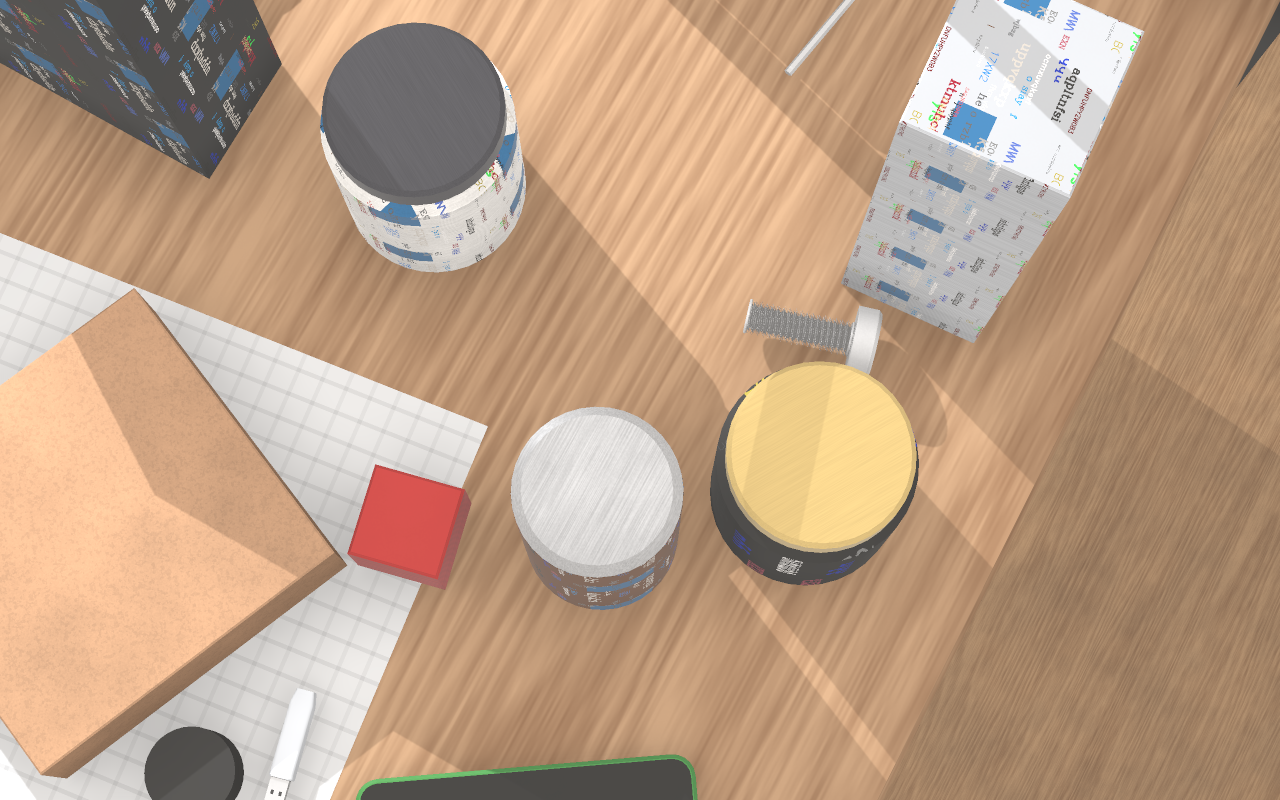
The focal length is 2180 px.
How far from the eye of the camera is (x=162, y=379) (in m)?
0.916

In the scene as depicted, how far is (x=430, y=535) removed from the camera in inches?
35.71

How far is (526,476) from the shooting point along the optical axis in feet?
2.719

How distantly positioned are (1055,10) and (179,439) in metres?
0.400

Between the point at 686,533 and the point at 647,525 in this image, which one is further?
the point at 686,533

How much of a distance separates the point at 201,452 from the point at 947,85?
353 millimetres

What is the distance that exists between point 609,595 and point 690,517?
77 millimetres

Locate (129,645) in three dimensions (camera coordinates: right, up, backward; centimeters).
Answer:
(-21.0, -10.1, -89.4)

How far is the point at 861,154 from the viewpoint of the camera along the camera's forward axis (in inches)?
38.69

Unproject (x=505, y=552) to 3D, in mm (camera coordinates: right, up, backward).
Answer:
(-58, -66, -946)

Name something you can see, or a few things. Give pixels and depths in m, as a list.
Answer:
- bolt (822, 331): 0.945 m
- block (410, 527): 0.908 m

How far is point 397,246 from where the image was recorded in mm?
931

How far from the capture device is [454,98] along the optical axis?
2.859ft

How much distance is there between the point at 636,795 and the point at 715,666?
0.065 m

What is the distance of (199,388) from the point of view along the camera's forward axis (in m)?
0.916

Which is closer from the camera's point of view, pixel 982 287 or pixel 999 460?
pixel 982 287

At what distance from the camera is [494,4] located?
0.997 metres

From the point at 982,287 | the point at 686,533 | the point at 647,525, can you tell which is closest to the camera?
the point at 647,525
